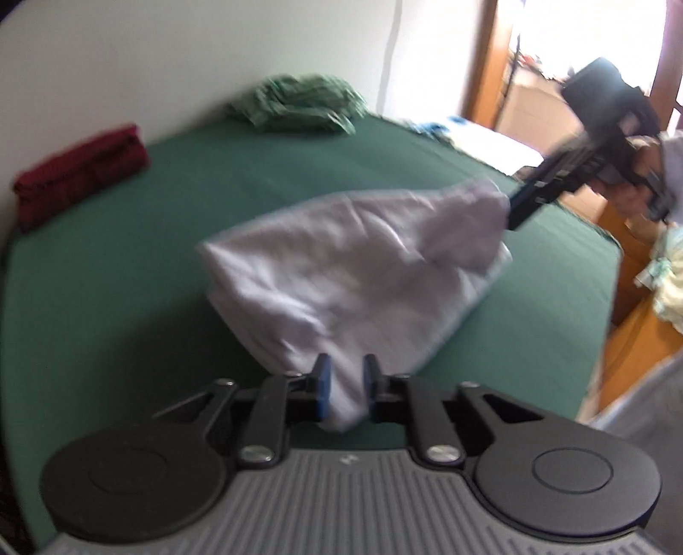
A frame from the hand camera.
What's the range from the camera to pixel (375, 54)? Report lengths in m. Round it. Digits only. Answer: 0.80
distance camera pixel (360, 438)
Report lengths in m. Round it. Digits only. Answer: 0.19
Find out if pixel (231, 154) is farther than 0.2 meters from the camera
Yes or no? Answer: yes
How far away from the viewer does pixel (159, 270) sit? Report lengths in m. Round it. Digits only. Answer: 0.28
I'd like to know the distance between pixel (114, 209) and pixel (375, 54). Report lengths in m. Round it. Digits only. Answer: 0.87
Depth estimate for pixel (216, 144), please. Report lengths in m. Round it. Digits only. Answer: 0.50
